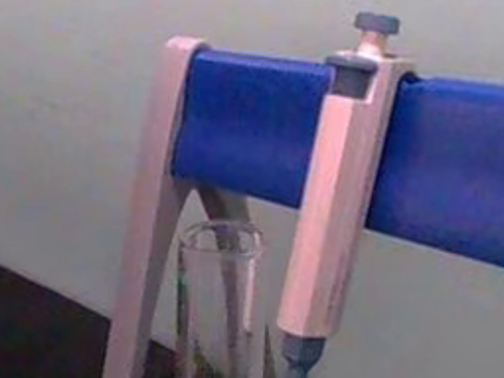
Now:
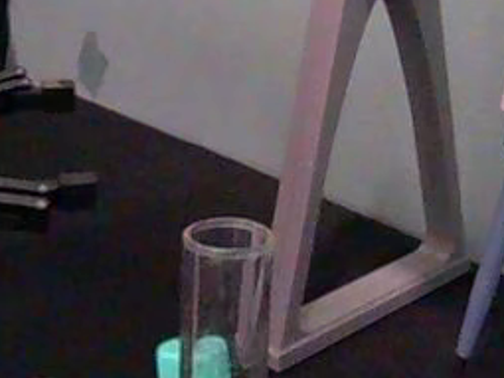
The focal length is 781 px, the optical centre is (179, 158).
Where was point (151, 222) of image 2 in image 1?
out of view
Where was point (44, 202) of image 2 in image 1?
out of view
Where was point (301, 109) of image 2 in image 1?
[122, 296]
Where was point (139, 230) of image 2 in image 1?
out of view
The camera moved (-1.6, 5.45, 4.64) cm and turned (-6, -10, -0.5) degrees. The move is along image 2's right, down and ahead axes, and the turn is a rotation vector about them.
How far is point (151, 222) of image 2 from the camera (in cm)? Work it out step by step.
Same point in image 1: out of view, so can't triangulate
Depth ~ 57.9 cm
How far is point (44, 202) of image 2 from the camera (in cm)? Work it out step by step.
Same point in image 1: out of view, so can't triangulate
Depth ~ 35.9 cm
